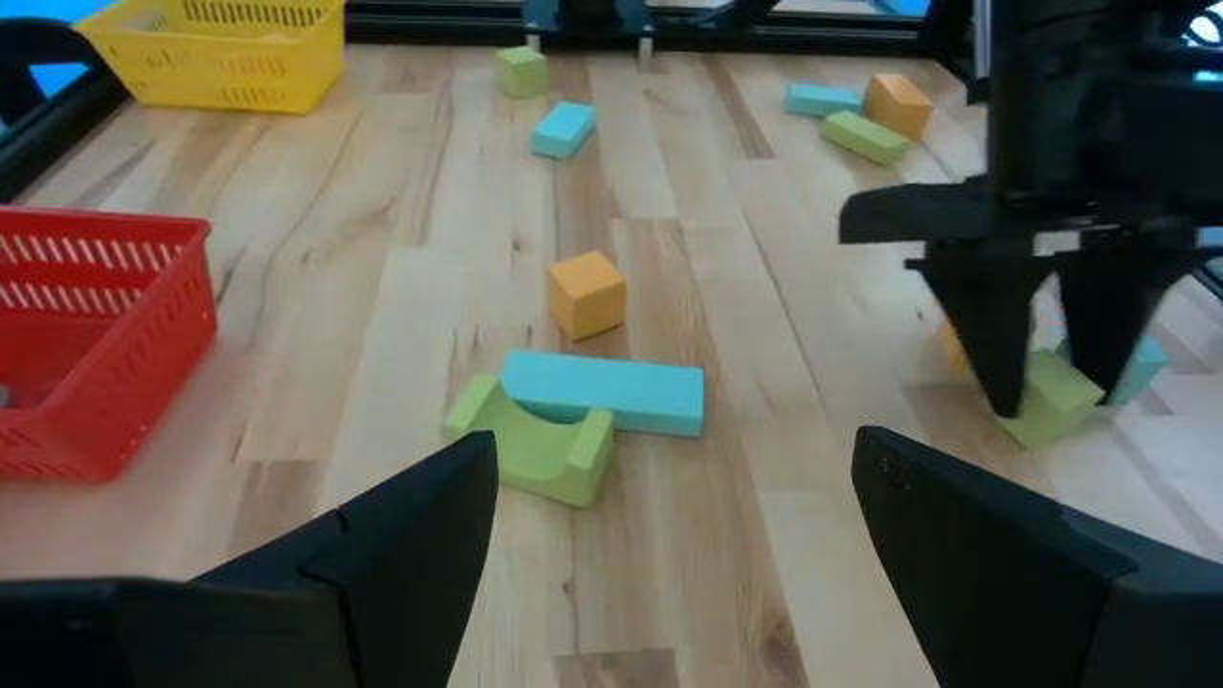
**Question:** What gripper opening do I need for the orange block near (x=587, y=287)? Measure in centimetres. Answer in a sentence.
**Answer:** For the orange block near (x=587, y=287), the width is 4.1 cm.

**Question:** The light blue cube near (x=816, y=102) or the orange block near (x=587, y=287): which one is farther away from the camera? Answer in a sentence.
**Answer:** Seen from the camera, of the light blue cube near (x=816, y=102) and the orange block near (x=587, y=287) the further one is the light blue cube.

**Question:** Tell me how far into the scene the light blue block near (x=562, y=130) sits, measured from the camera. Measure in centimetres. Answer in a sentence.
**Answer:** The camera sees the light blue block near (x=562, y=130) at a depth of 44.5 cm.

